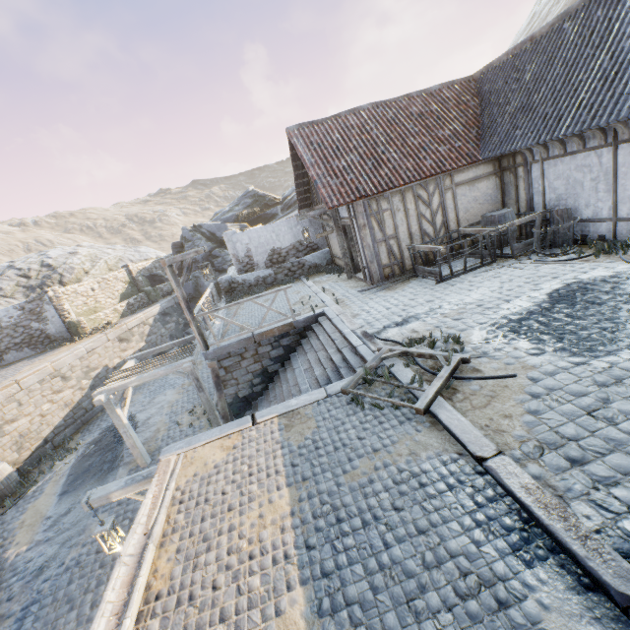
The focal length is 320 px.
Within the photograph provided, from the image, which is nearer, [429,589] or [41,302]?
[429,589]

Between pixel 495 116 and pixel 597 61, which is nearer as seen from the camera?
pixel 597 61

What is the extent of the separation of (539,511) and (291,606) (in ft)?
7.83

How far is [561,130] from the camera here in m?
7.70

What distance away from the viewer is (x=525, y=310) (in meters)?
6.40

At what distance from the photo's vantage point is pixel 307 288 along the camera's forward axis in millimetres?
13586

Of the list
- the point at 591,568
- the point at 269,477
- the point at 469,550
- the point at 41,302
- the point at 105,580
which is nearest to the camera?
the point at 591,568

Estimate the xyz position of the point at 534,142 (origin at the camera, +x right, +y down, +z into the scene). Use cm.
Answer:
(585, -461, 841)

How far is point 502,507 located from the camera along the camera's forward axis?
120 inches

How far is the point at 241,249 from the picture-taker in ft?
53.4

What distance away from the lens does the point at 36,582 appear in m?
7.76

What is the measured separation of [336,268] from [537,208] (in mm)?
7715

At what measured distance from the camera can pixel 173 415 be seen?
13547mm

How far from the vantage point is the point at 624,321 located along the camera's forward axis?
16.8ft

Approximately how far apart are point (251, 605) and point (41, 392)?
52.7 feet

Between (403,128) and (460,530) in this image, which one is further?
(403,128)

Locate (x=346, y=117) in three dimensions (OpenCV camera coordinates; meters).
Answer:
(1.16, -7.40, 11.81)

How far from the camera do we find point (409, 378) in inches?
209

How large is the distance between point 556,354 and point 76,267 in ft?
105

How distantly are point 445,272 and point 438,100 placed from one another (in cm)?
715

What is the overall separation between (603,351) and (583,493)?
2.66 metres

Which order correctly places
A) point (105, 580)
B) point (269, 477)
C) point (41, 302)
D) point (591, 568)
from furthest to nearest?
point (41, 302) → point (105, 580) → point (269, 477) → point (591, 568)

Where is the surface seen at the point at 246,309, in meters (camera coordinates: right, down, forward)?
(-2.90, -0.23, 13.36)
